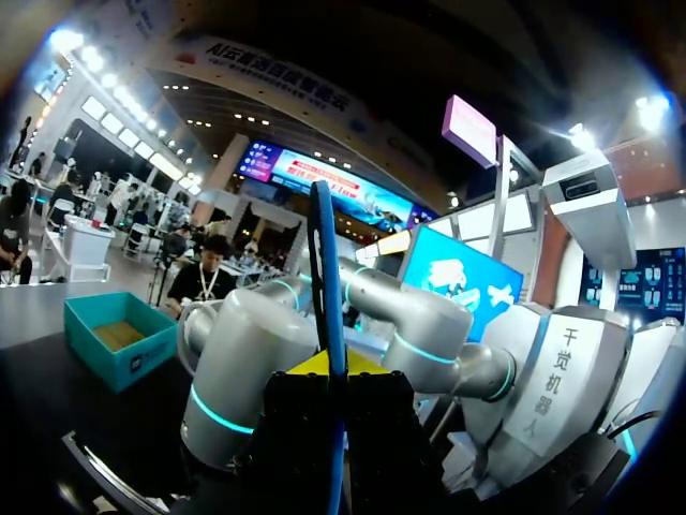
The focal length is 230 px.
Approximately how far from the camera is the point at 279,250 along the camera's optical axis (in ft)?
21.519

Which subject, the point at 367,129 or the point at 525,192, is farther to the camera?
the point at 367,129

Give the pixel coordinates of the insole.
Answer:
(327, 311)

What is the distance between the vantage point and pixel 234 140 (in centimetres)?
589.3

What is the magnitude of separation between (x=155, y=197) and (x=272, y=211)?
3575 millimetres

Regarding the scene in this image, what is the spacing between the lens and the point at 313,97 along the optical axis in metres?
4.307

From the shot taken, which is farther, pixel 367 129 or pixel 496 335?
pixel 367 129

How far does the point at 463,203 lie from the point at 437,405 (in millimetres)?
4146

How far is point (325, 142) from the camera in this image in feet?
18.118

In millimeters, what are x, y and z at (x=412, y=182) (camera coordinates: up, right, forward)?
(1976, 1750, 5192)

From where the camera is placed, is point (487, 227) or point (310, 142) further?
point (310, 142)

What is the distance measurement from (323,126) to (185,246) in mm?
3975

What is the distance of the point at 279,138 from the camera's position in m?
5.951

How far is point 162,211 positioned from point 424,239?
6.167 m

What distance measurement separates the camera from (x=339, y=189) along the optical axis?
6389mm

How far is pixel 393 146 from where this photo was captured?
4.935m

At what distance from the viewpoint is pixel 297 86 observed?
13.632ft

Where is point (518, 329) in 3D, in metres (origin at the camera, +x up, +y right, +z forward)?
(-0.153, 0.404, 0.386)
